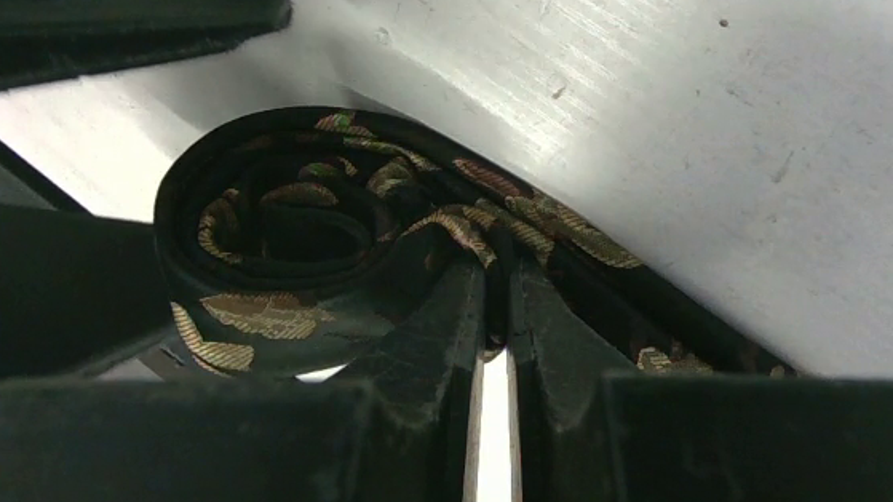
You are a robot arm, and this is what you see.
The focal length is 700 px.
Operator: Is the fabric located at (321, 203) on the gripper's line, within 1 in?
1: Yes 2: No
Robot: 2
